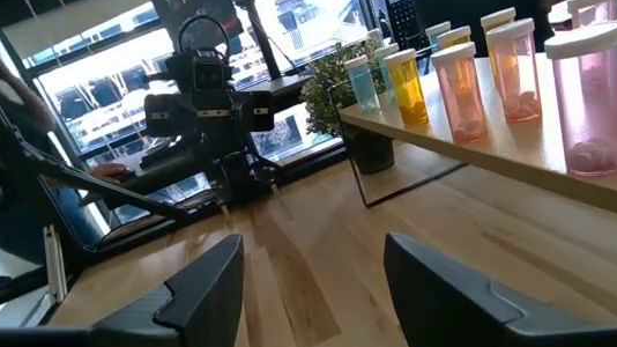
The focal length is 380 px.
How far away from the fingertips is the pink bottle at (584,50)? Roughly 0.150 m.
Given the gripper's current pointing direction, how far ahead of the fingertips is the pink-bodied bottle at (594,5)? Roughly 0.167 m.
Are my fingertips within 0.39 m of the white cap at (458,52)? True or false? True.
Check whether the pink-bodied bottle at (594,5) lies right of the TCP. True or false? True.
